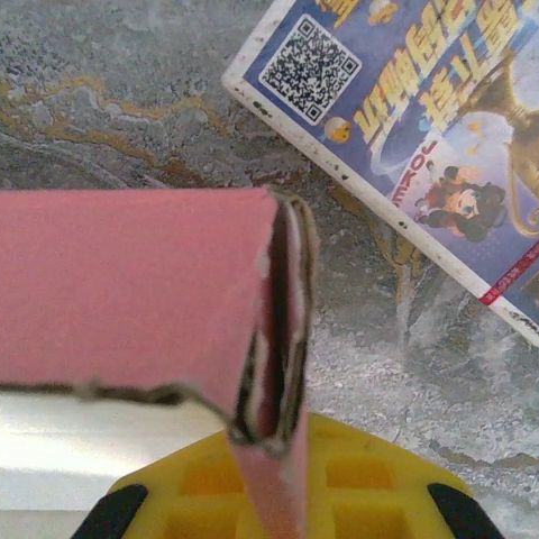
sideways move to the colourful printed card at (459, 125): 3 cm to the right
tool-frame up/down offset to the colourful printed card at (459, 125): 6 cm up
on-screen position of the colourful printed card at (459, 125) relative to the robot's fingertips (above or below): above
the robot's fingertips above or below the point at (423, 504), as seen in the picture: above
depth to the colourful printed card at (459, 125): 8 cm
